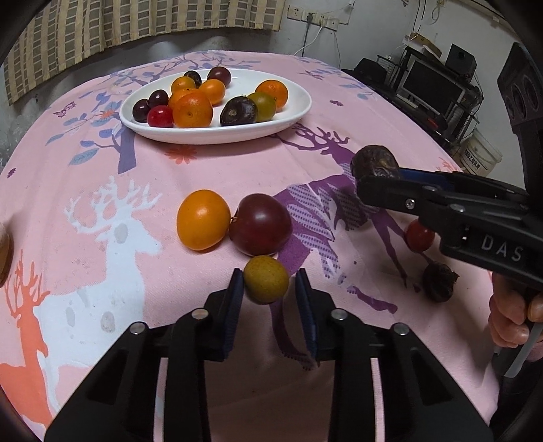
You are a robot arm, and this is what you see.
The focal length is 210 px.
Input: Measured side to side, is the green fruit at x=266, y=278 larger than 1 centimetre?
Output: yes
Input: I'm trying to figure out if the white plate or the green fruit at x=266, y=278 is closer to the camera. Which?
Output: The green fruit is closer to the camera.
Input: The white plate at x=246, y=80 is how far from the green fruit at x=266, y=278? Use centimeters. No need to be exact.
Output: Looks like 34 centimetres.
